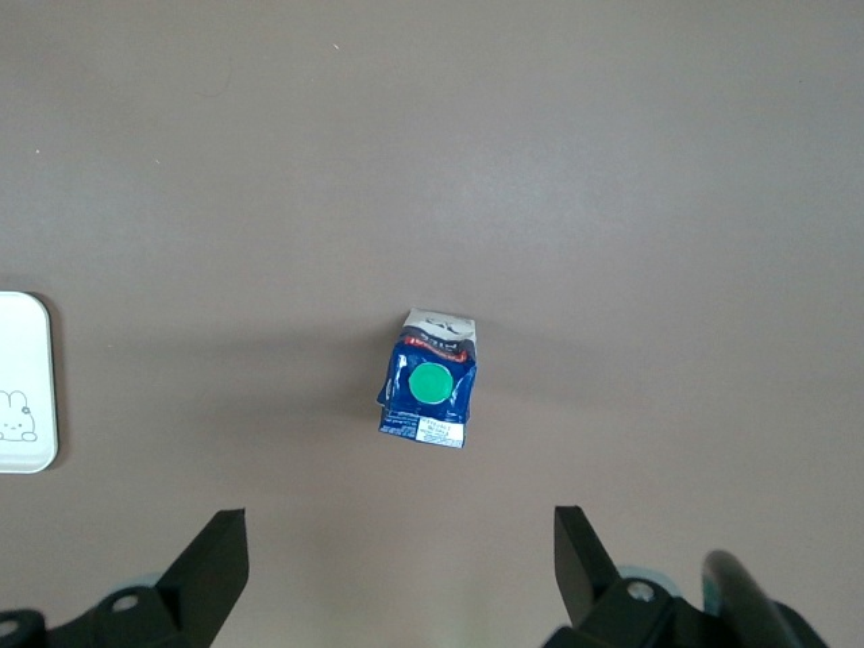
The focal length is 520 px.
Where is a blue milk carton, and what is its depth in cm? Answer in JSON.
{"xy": [424, 397], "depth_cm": 41.1}
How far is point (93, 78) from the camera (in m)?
0.58
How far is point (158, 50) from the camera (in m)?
0.57
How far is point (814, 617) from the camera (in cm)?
66.1
